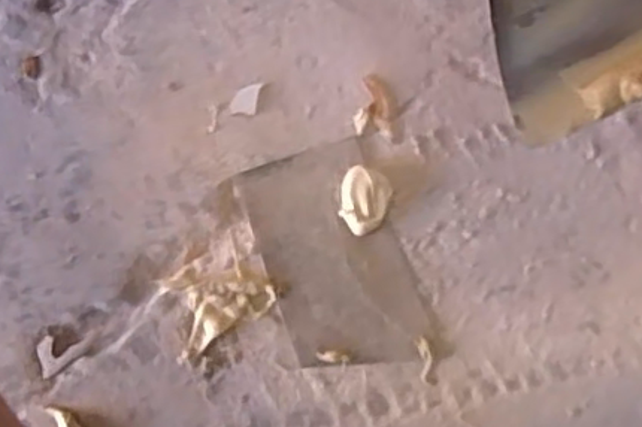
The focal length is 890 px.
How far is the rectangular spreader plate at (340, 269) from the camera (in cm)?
48.3
